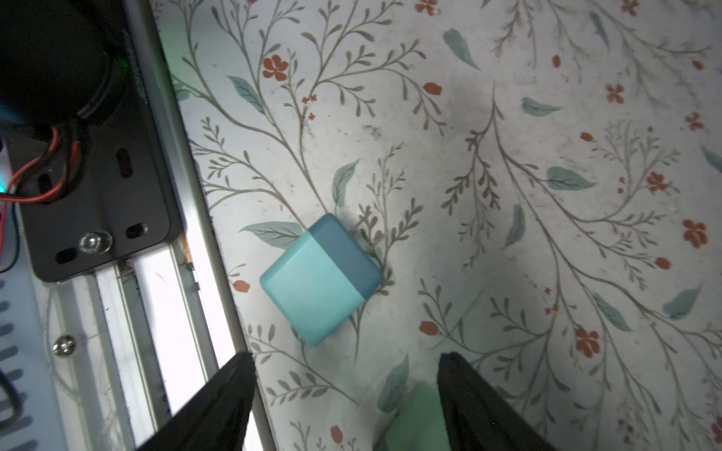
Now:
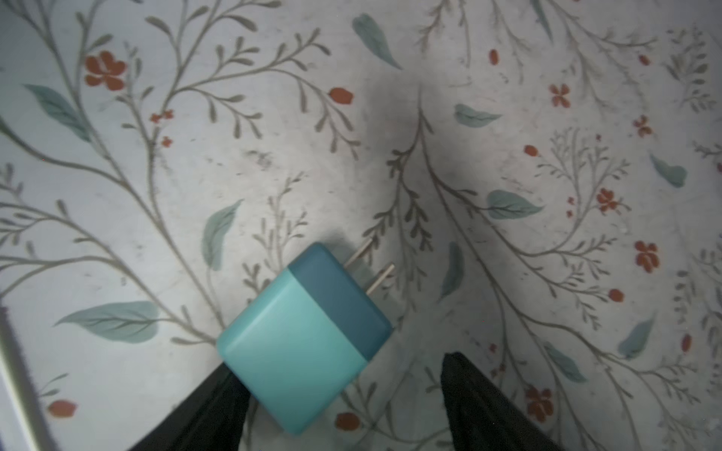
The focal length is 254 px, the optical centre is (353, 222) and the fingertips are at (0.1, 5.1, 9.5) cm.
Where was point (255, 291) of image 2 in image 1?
[366, 224]
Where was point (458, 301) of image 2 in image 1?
[520, 250]
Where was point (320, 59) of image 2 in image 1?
[418, 61]
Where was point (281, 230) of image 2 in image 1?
[386, 183]
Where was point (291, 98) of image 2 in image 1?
[397, 89]
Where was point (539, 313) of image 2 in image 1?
[590, 269]
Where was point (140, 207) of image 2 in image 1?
[294, 159]
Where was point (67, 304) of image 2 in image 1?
[247, 218]
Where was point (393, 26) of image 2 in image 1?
[474, 37]
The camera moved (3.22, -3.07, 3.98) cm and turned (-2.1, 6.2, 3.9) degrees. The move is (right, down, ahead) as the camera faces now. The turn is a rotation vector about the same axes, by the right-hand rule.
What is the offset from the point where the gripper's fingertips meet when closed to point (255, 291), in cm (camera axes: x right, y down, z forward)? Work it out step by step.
Match in image 1: (366, 224)
Lens distortion: small
Corrected for the turn = (366, 224) rotated by (2.1, -6.2, -3.9) degrees = (338, 215)
Shift in x = 338 - 255 = 83 px
Pixels from centre = 338 - 353 = -15 px
Depth = (focal length * move right - pixels from centre * move ahead) / shift = (254 * 3.22 - (-15) * 3.98) / 83 = (817.88 - (-59.7)) / 83 = 877.58 / 83 = 10.6 cm
Right of the camera ~ -4.1 cm
Down from the camera ~ 2.7 cm
From the fingertips = (right, down, depth) - fingertips = (-4.1, 2.7, 10.6) - (0.1, 5.1, 9.5) = (-4.2, -2.4, 1.1) cm
Would closing now pinch that exact spot? no
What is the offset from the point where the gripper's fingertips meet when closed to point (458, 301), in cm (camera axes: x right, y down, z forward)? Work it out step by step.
Match in image 1: (520, 250)
Lens distortion: small
Corrected for the turn = (520, 250) rotated by (2.1, -6.2, -3.9) degrees = (484, 229)
Shift in y = 229 - 301 = -72 px
Pixels from centre = 229 - 222 = 7 px
Depth = (focal length * move down - pixels from centre * move ahead) / shift = (254 * (-3.07) - 7 * 3.98) / (-72) = (-779.78 - 27.86) / (-72) = -807.64 / (-72) = 11.2 cm
Right of the camera ~ 4.7 cm
Down from the camera ~ 3.2 cm
From the fingertips = (right, down, depth) - fingertips = (4.7, 3.2, 11.2) - (0.1, 5.1, 9.5) = (4.6, -1.9, 1.7) cm
Would closing now pinch that exact spot? no
